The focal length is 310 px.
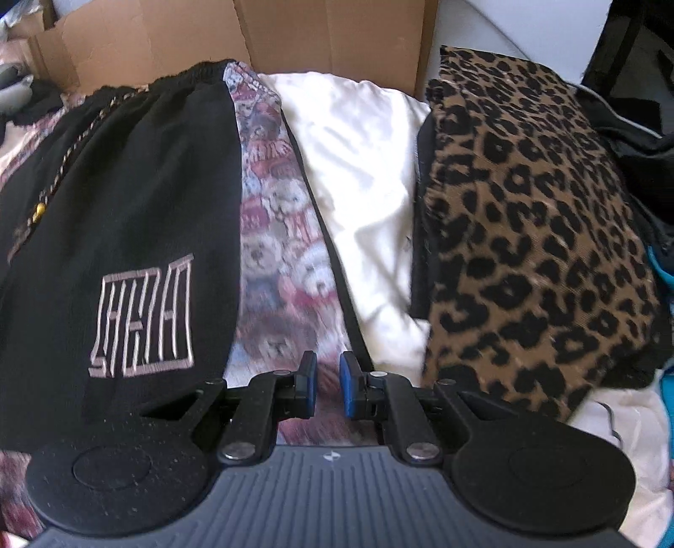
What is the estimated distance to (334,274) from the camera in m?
0.189

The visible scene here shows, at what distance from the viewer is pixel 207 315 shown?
0.177 metres

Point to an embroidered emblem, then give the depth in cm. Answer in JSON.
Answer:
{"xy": [145, 320], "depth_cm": 17.3}

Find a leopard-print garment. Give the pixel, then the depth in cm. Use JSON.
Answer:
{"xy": [535, 223], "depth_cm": 15.6}

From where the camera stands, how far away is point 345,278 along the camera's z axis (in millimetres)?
199

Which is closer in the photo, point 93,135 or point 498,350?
point 498,350

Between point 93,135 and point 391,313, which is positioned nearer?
point 391,313

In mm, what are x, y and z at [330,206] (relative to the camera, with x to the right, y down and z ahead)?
(-3, -60, 230)

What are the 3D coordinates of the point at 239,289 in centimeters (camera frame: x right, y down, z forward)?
(-5.8, 0.3, 18.6)

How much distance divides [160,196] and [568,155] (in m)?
0.330

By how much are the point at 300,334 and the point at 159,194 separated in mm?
166

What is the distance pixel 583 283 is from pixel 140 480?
8.94 inches

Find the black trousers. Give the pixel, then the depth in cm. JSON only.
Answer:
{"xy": [139, 181], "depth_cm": 22.4}

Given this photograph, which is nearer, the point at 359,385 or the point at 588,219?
the point at 359,385

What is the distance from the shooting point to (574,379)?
13.6 cm

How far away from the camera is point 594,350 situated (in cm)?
14.0

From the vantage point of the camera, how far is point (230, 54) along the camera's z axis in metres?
0.335

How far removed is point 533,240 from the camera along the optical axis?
0.155m

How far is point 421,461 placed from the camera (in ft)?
0.173

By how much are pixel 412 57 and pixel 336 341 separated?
0.330m
